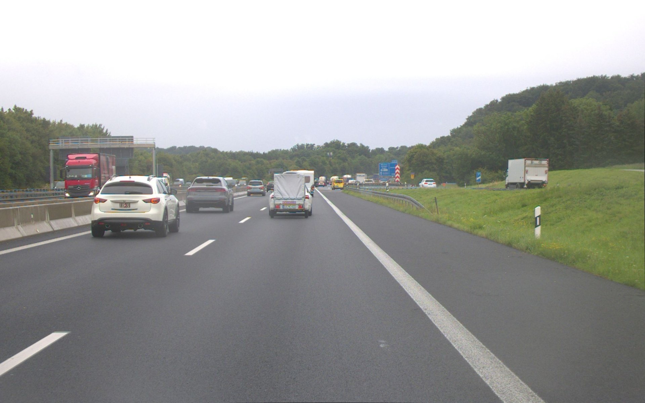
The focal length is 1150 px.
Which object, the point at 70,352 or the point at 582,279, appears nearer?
the point at 70,352

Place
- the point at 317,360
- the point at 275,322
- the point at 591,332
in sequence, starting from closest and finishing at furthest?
the point at 317,360 < the point at 591,332 < the point at 275,322

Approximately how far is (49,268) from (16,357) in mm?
9430

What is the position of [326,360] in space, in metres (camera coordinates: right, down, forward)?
(0.05, 1.39, 9.87)

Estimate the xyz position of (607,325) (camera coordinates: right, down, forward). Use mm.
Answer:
(3064, 1353, 12275)

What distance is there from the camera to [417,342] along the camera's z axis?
10877mm

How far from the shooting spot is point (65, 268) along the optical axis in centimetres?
1934

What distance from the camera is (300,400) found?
26.6 ft

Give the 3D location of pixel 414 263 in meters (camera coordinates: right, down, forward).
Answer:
(1.74, 1.21, 21.24)

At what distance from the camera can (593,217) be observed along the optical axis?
38.2m

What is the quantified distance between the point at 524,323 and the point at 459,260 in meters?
9.63

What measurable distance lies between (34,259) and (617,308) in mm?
12029

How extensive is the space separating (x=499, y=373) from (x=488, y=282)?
8.09 m

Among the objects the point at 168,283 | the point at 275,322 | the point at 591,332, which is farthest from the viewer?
the point at 168,283

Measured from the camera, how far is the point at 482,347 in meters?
10.7

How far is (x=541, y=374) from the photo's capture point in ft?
30.1

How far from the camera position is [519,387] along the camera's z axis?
8.63 m

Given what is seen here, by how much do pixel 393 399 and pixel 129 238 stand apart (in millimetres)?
21693

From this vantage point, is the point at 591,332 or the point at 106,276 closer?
the point at 591,332

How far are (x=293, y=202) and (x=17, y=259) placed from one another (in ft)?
79.6

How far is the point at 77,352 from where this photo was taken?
10117 mm

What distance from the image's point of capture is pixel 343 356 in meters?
10.0

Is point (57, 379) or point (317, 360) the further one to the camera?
point (317, 360)
